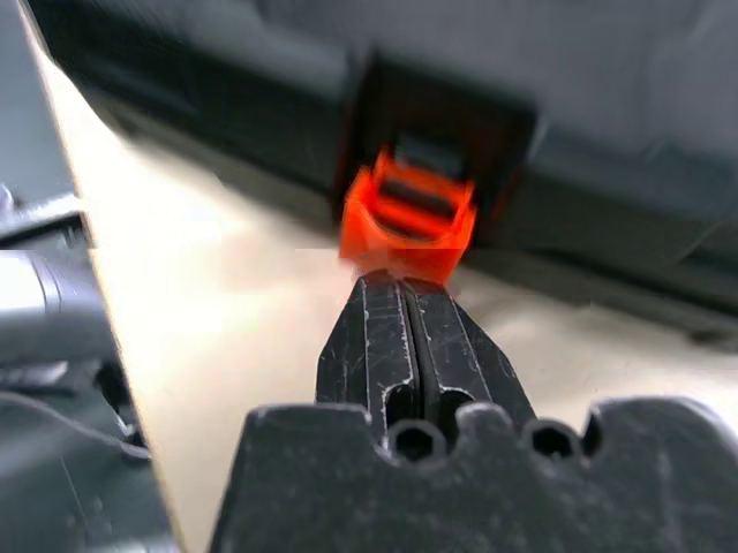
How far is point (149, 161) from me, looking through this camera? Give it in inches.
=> 5.9in
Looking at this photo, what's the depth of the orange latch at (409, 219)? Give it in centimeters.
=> 9.6cm
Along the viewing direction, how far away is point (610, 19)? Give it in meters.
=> 0.116m
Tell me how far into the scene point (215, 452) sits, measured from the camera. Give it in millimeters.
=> 117mm
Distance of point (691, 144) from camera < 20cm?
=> yes
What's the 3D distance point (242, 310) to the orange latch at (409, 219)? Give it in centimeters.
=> 6.1cm
